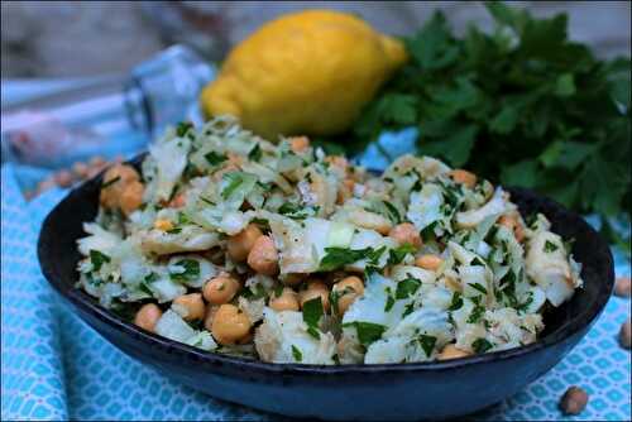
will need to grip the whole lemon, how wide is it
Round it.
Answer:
0.06 meters
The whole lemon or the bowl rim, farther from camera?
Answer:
the whole lemon
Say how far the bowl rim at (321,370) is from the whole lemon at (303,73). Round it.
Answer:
0.24 meters
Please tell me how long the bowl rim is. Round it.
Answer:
0.17 meters
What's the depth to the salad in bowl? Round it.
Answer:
0.37 meters
